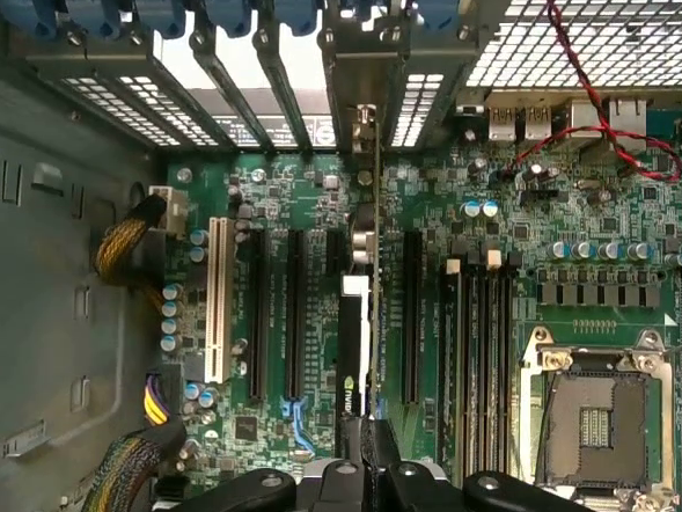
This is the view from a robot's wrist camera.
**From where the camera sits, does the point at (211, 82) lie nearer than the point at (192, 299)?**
Yes.

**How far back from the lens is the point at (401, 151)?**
9.6 inches.

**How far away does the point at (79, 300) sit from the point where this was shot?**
7.4 inches.

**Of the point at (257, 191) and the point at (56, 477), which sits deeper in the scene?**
The point at (257, 191).

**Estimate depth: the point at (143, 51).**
5.6 inches.

